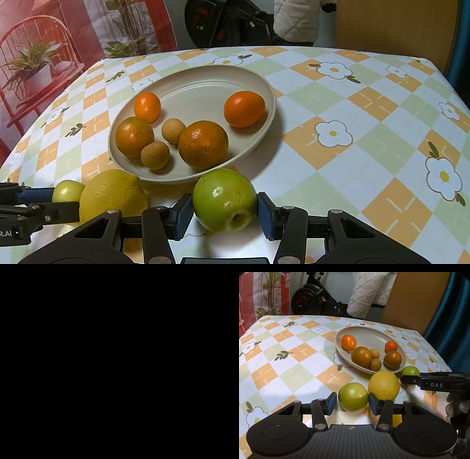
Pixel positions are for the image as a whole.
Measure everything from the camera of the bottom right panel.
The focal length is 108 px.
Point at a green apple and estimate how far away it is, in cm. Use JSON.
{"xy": [353, 396], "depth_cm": 14.0}
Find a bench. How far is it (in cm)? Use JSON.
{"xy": [282, 365], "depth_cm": 20.2}
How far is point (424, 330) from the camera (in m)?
0.578
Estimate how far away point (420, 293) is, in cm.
42.4
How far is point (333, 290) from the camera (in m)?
1.084
